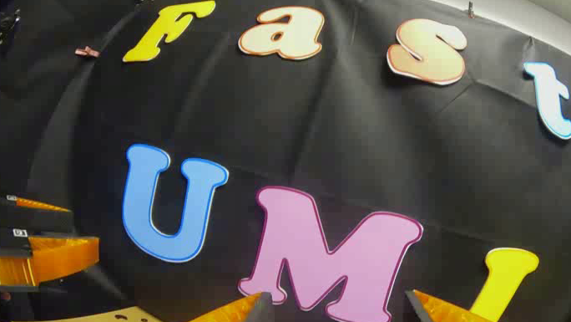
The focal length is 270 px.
distance from camera to the spot at pixel (x=254, y=125)? -> Depth: 571 mm.
Who is nearer to the camera, the spot at pixel (x=490, y=275) or the spot at pixel (x=514, y=38)? -> I'd say the spot at pixel (x=490, y=275).
Find the real distance, not the image one, between the spot at pixel (x=314, y=72) and the spot at pixel (x=413, y=126). -> 251 mm or so.
What is the Euclidean distance between the spot at pixel (x=301, y=216) and the spot at pixel (x=514, y=38)? -> About 772 mm.
Tell me if the spot at pixel (x=314, y=72) is beyond 260 mm from the camera. -> yes
Can you tell me which is farther away, the spot at pixel (x=198, y=195) or the spot at pixel (x=413, y=126)? -> The spot at pixel (x=198, y=195) is the farther one.
